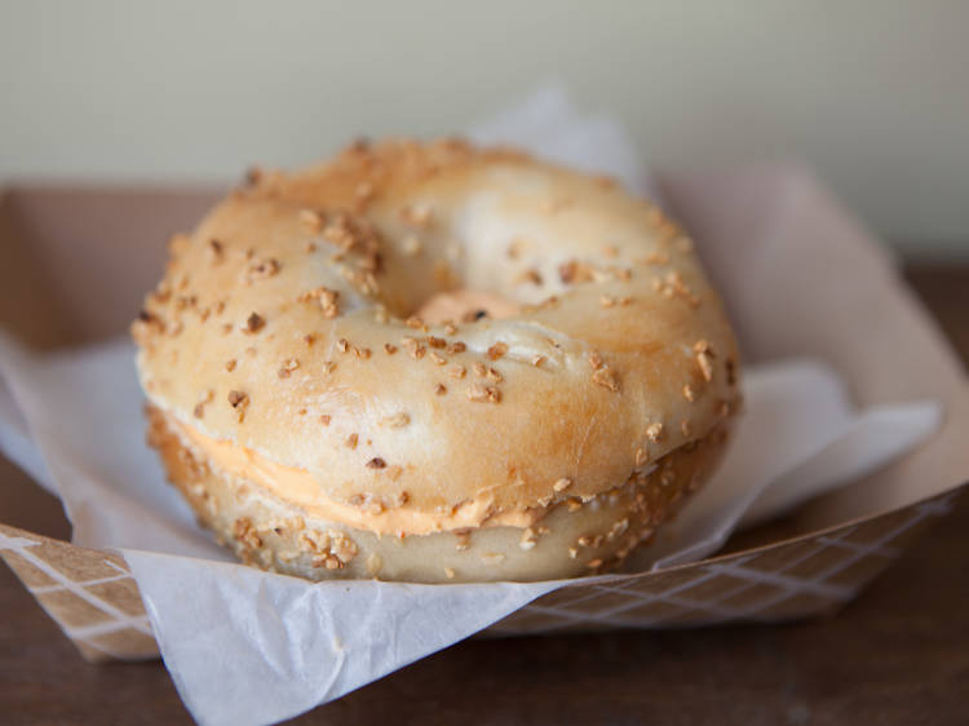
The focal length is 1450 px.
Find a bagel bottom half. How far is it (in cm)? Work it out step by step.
Pixel: (437, 550)
Edge pixels: (199, 519), (664, 519)
Apparent span = 664 − 199 = 465 px
Real span ≈ 8.2 cm
Depth = focal length × real span / apparent span = 1450 × 8.2 / 465 = 25.6 cm
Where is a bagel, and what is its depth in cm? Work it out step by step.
Pixel: (437, 367)
Edge pixels: (137, 362), (737, 372)
Apparent span = √((737 − 137)² + (372 − 362)²) = 600 px
Real span ≈ 10.7 cm
Depth = focal length × real span / apparent span = 1450 × 10.7 / 600 = 25.9 cm
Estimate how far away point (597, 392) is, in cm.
25.0
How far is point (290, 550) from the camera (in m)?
0.253
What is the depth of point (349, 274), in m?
0.269
